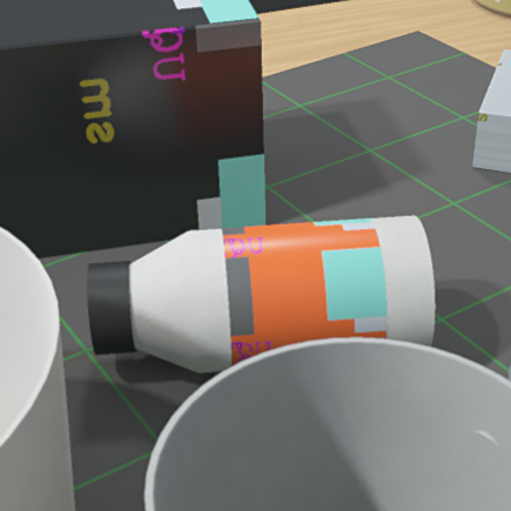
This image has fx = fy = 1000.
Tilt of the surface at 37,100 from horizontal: 90°
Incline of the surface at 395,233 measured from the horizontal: 5°
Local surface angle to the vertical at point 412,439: 1°
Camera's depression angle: 35°
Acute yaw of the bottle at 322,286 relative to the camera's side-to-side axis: 5°
